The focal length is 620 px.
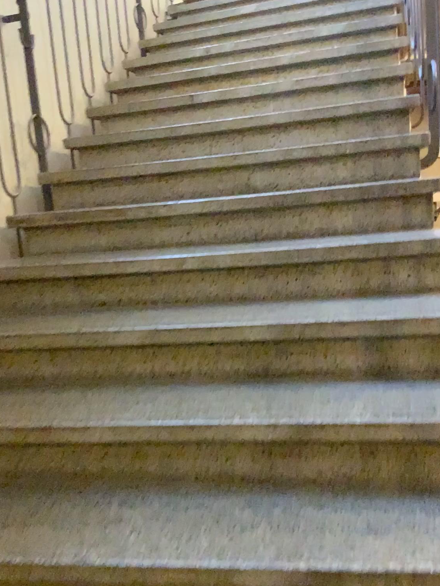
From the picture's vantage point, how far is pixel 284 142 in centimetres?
261

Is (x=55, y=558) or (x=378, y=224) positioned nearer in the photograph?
(x=55, y=558)

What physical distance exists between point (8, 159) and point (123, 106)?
934 millimetres

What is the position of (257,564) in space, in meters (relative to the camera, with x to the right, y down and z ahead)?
(0.07, 0.53, 1.21)

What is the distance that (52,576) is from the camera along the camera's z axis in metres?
1.25

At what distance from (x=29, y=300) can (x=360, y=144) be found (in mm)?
1393

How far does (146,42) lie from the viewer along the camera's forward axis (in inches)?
166

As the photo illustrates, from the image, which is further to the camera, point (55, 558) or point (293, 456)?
point (293, 456)

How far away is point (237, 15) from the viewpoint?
168 inches

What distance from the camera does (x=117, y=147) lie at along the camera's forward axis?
9.88 feet

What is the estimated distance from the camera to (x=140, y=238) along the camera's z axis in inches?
88.3

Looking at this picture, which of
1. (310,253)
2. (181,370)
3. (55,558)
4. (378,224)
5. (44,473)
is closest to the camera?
(55,558)

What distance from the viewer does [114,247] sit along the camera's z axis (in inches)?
87.1

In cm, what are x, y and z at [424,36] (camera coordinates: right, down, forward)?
(82, -103, 255)

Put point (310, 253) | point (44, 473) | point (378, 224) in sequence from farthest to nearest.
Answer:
point (378, 224), point (310, 253), point (44, 473)

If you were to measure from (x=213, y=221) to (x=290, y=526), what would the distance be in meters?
1.28

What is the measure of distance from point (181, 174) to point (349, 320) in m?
1.23

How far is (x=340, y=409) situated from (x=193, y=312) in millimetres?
548

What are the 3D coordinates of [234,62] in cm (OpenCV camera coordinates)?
(8, -130, 355)

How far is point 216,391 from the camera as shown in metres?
1.66

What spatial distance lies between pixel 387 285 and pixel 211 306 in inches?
21.1

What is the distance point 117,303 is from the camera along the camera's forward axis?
197 cm

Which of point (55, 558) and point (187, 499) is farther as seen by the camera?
point (187, 499)
